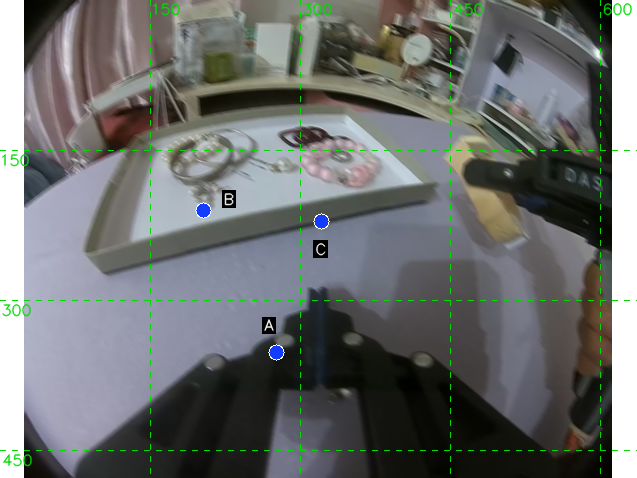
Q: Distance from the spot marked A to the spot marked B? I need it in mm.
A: Roughly 135 millimetres
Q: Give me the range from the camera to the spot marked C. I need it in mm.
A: Roughly 170 millimetres
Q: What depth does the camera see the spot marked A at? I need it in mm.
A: Roughly 73 millimetres
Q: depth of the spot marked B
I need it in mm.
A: Roughly 165 millimetres
